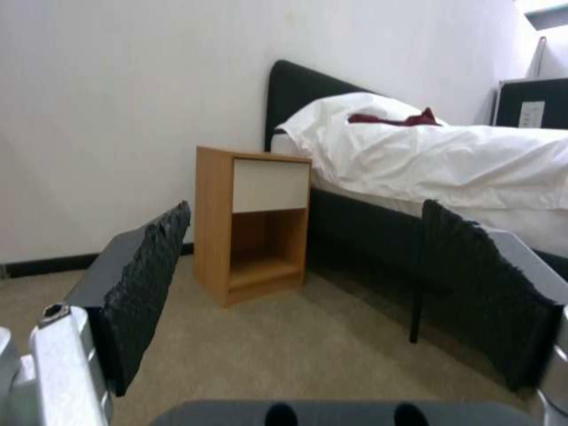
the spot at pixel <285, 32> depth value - 1701 millimeters
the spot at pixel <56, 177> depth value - 1151 millimeters
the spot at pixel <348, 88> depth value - 1981 millimeters
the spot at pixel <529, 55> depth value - 4199 millimeters
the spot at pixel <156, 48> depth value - 1317 millimeters
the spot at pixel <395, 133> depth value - 1071 millimeters
